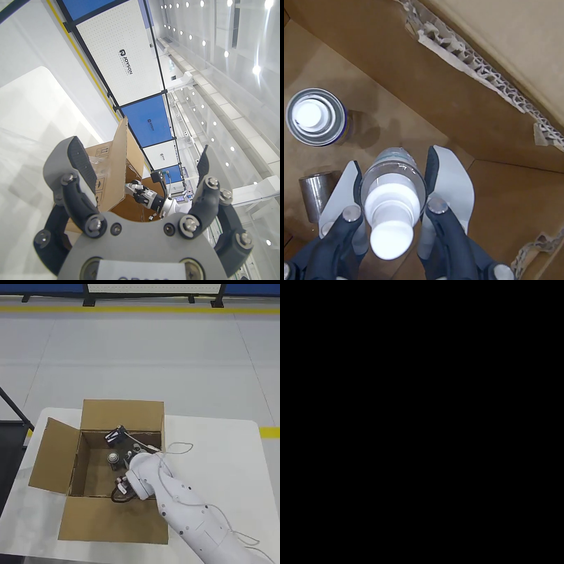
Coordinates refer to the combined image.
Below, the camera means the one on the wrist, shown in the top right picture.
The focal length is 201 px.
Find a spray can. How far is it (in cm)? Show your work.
Pixel: (315, 121)
Endpoints: (286, 117), (347, 117)
Span in pixels = 347 - 286 = 61 px
Real span ≈ 4.5 cm
Depth = focal length * real span / span in pixels = 201 * 4.5 / 61 = 14.8 cm
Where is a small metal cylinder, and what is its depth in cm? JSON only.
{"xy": [317, 193], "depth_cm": 21.6}
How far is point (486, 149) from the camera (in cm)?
20.7
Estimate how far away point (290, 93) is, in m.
0.232
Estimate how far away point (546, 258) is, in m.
0.125
